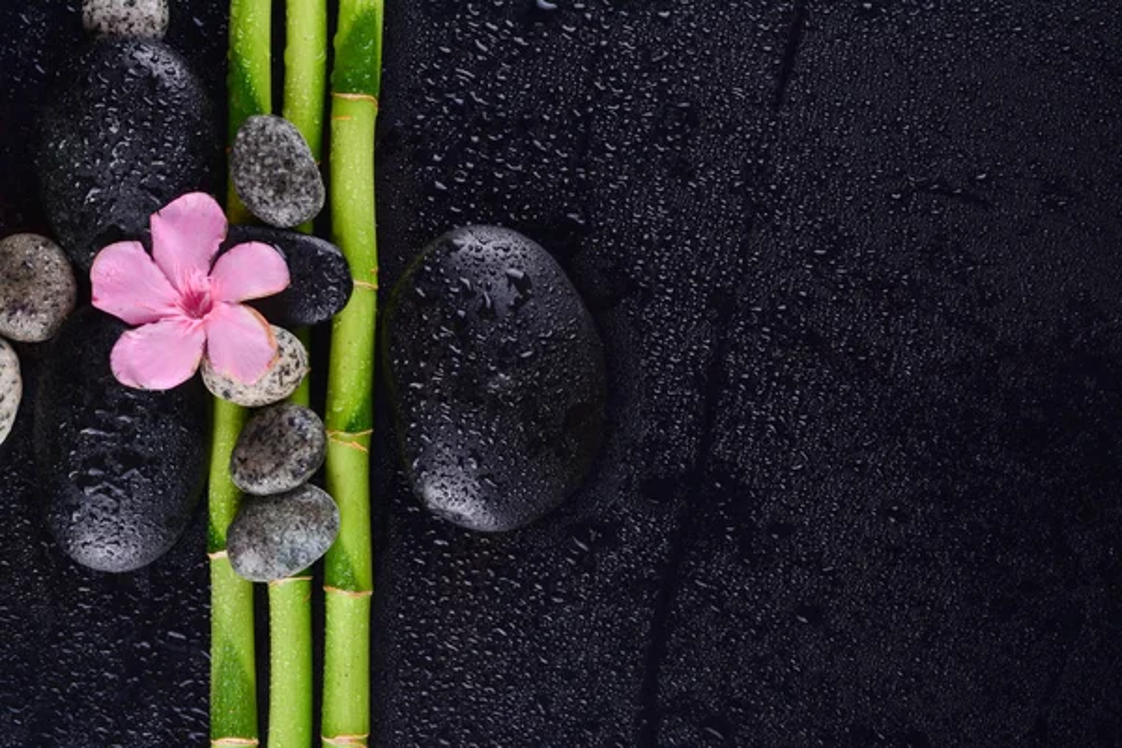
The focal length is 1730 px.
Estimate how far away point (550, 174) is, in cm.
43.3
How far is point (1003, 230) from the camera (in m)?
0.44
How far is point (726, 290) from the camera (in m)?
0.43
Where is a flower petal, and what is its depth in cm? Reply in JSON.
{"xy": [187, 240], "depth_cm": 39.7}
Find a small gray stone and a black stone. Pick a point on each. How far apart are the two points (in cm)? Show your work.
Small gray stone: at (275, 172), depth ≈ 40.1 cm
Black stone: at (492, 380), depth ≈ 41.6 cm
Gap in the image plane ≈ 6.9 cm
Depth gap = 41.6 - 40.1 = 1.5 cm
Straight-line distance = √(gap in the image plane² + depth gap²) = √(6.9² + 1.5²) = 7.1 cm
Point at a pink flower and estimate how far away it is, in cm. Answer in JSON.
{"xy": [187, 298], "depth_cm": 39.7}
